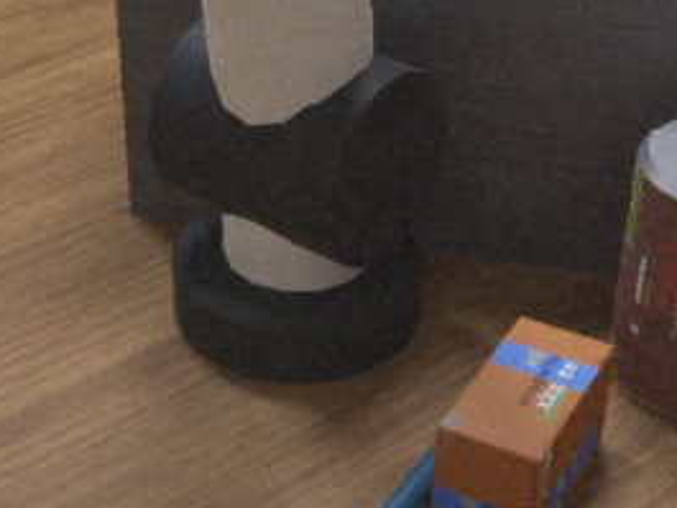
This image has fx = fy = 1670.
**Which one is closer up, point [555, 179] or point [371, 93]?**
Point [371, 93].

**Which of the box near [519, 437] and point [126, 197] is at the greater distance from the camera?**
Point [126, 197].

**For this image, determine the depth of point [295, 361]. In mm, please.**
702 millimetres.

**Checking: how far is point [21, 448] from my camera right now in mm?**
677 millimetres.

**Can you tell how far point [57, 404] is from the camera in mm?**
700 millimetres.

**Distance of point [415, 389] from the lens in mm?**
713 millimetres.

